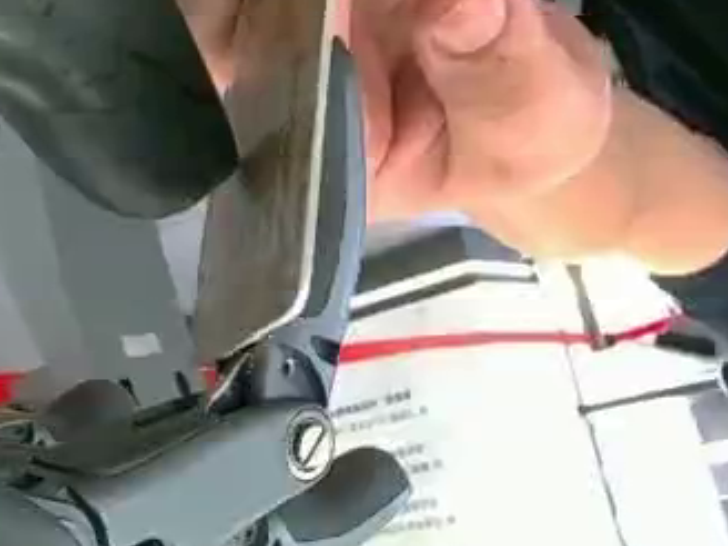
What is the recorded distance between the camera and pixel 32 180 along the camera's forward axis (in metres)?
1.198

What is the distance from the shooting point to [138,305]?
1251 millimetres

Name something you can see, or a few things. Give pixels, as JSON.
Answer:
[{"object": "thin tan card", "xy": [287, 76]}]

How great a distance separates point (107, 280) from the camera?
4.010 feet

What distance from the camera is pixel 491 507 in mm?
5515

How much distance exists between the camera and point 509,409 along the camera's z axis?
18.147 ft

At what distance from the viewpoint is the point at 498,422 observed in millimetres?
5556

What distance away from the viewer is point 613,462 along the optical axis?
601.7 cm
